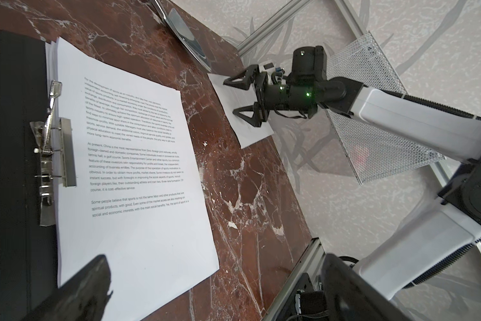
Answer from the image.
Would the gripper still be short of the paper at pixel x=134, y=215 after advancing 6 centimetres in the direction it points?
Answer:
Yes
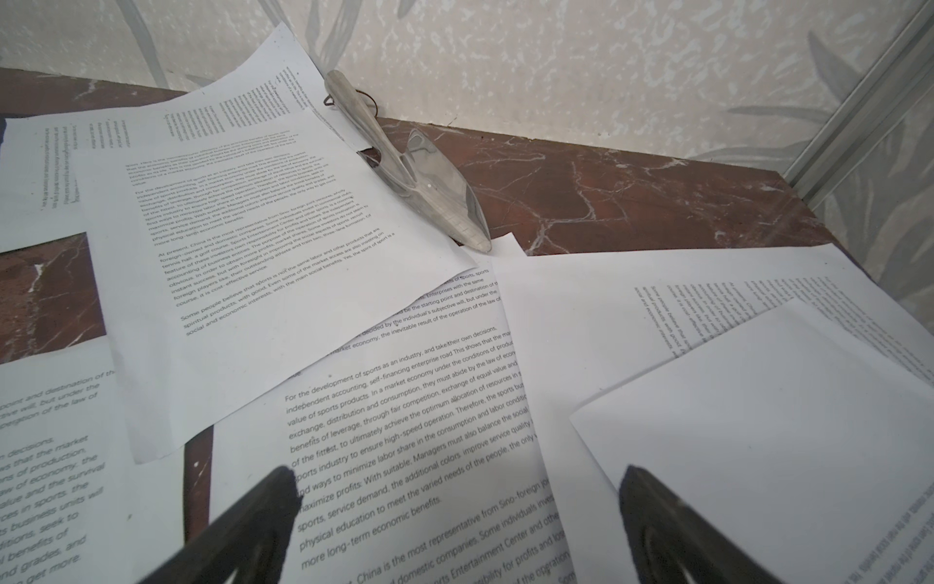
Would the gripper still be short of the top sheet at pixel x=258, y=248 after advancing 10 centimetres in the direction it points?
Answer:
Yes
